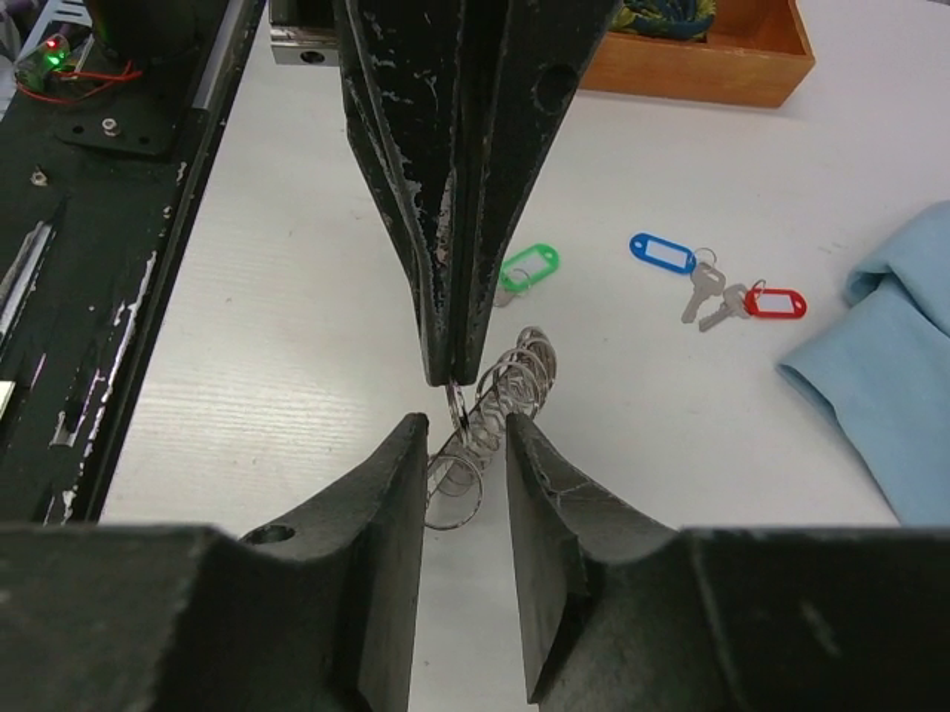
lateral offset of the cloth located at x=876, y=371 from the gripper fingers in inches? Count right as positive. +9.9
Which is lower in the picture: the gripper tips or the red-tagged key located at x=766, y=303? the gripper tips
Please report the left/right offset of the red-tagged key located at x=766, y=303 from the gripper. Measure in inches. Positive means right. +8.1
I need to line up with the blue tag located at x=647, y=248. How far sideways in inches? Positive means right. +4.9
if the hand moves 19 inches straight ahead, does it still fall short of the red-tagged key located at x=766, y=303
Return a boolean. false
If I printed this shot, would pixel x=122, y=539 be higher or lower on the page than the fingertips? lower
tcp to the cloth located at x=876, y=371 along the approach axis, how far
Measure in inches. 5.3
